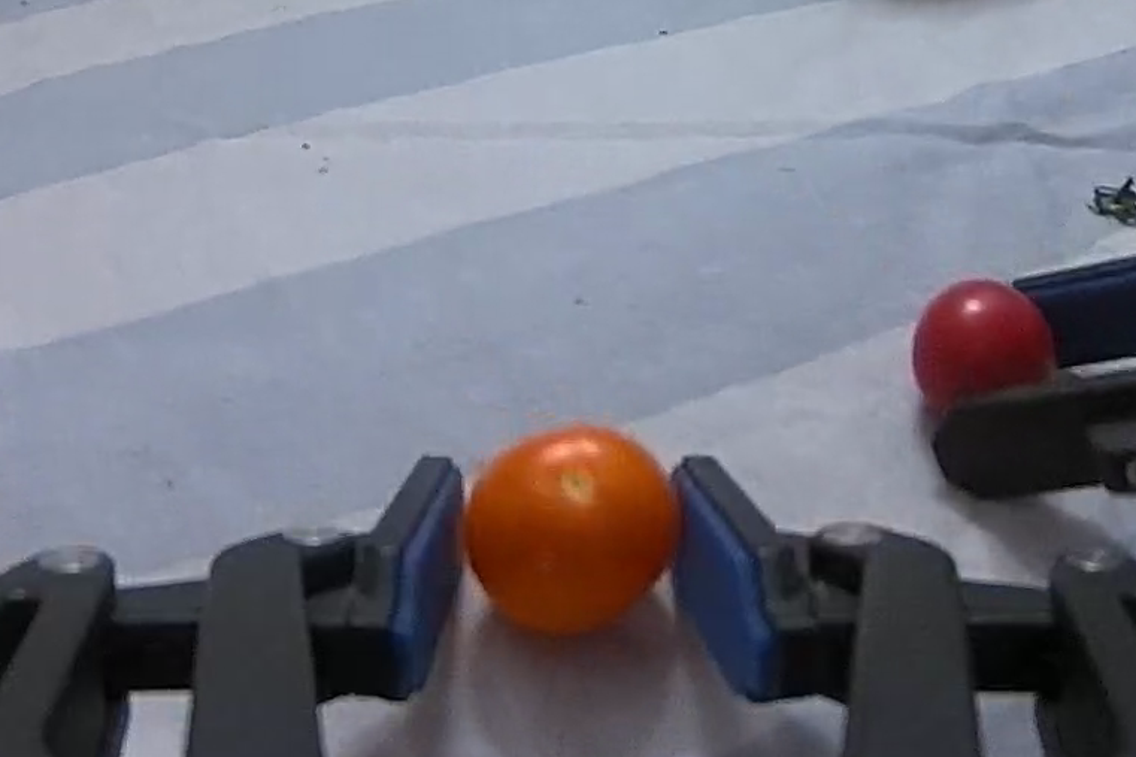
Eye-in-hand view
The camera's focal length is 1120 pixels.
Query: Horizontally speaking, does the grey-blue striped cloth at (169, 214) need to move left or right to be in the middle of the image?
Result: Right.
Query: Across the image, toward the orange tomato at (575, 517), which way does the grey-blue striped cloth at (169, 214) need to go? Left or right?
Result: Right.
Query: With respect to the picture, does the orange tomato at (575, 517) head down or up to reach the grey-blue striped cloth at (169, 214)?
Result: Up.
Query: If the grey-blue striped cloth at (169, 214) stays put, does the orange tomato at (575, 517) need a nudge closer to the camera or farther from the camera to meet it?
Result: Farther.
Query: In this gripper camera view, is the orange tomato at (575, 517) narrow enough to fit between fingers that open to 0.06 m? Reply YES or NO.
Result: YES.
